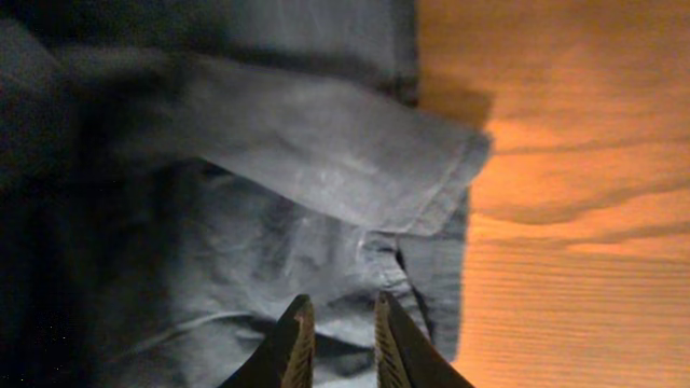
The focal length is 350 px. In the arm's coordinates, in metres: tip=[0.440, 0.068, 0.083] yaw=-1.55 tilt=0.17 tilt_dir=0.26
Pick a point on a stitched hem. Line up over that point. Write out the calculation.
Stitched hem: pixel (437, 205)
Spot straight below the gripper: (349, 212)
Error right in the image ≈ 0.045 m
Error up in the image ≈ 0.006 m
Image right, in the arm's axes = (cos(yaw), sin(yaw)) = (cos(-1.55), sin(-1.55)) = (0.021, -1.000)
Image up, in the arm's axes = (-sin(yaw), cos(yaw)) = (1.000, 0.021)
Move = error right * image right + error up * image up = 0.045 * (0.021, -1.000) + 0.006 * (1.000, 0.021) = (0.007, -0.045) m
Target = tip + move = (0.440, 0.068) + (0.007, -0.045) = (0.447, 0.023) m
Distance to move = sqrt(0.007^2 + (-0.045)^2) = 0.046 m
Already lined up (within 0.02 m)? 0.046 >= 0.02, so no
